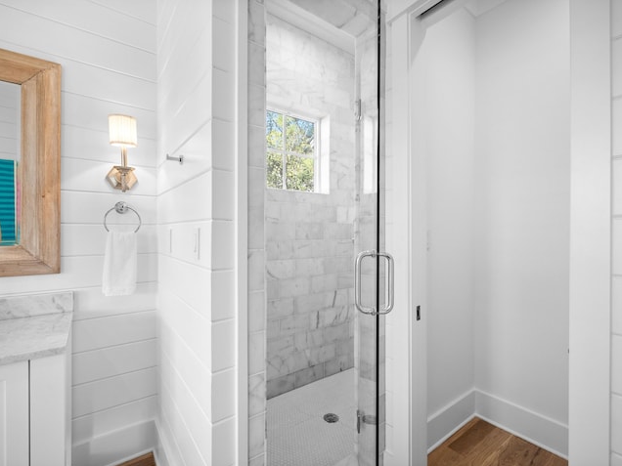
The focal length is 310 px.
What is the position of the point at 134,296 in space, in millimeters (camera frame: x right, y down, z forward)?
(-937, 338, 1627)

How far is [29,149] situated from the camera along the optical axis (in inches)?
54.5

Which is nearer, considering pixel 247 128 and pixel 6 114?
pixel 247 128

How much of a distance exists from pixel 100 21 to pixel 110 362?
67.7 inches

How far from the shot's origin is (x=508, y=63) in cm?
195

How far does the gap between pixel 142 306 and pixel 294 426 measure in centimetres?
107

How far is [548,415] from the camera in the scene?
1775mm

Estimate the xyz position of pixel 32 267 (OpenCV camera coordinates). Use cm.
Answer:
(-125, 15, 137)

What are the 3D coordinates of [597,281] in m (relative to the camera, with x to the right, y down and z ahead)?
(0.79, 0.14, 0.85)

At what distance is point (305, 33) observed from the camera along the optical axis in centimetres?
232

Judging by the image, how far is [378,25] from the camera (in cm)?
89

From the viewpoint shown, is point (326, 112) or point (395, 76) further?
point (326, 112)

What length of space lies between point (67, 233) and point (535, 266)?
8.37 feet

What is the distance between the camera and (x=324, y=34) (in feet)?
6.79

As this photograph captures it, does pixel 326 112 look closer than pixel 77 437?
No

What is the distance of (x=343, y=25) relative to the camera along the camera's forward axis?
94 cm

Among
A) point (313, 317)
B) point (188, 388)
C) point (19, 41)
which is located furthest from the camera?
point (313, 317)

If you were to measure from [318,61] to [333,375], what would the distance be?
7.95 ft

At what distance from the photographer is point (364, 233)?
0.94 metres

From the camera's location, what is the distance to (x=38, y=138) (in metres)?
1.39

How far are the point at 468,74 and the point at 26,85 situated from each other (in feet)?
8.11

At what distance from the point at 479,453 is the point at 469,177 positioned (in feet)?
5.46

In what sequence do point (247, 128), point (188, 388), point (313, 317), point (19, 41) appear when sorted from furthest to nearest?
point (313, 317), point (19, 41), point (188, 388), point (247, 128)
